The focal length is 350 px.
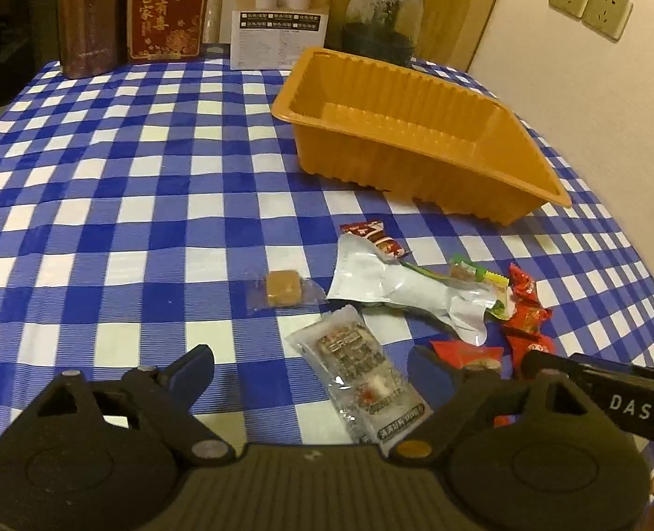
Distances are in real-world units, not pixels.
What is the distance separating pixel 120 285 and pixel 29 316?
7.0 centimetres

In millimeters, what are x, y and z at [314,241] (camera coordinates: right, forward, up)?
(-9, 254, 17)

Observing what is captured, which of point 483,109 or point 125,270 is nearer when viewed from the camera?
point 125,270

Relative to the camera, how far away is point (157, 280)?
20.3cm

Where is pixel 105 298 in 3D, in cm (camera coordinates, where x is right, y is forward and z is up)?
(-13.9, 18.5, -2.1)

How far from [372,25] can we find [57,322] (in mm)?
550

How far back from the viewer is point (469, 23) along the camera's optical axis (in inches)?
22.36

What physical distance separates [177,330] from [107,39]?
0.450 m

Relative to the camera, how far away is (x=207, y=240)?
23.3 cm

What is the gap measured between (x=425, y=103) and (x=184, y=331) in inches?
14.97

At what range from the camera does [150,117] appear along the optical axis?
1.034 ft

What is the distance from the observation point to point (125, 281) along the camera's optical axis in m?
0.196

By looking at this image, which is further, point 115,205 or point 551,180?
point 551,180

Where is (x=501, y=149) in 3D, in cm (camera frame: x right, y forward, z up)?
(21.5, 36.8, 14.0)

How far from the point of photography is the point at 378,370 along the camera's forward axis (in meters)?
0.178

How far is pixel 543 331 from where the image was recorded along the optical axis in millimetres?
241

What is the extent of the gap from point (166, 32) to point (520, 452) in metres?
0.557

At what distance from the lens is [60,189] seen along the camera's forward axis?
0.227 m

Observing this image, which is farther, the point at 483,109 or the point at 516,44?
the point at 516,44

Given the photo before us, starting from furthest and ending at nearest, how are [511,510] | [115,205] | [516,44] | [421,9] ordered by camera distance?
[516,44] > [421,9] > [115,205] > [511,510]

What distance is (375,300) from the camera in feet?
0.717

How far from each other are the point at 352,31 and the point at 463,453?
584 millimetres

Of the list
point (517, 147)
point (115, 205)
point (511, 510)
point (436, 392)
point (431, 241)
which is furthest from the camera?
point (517, 147)
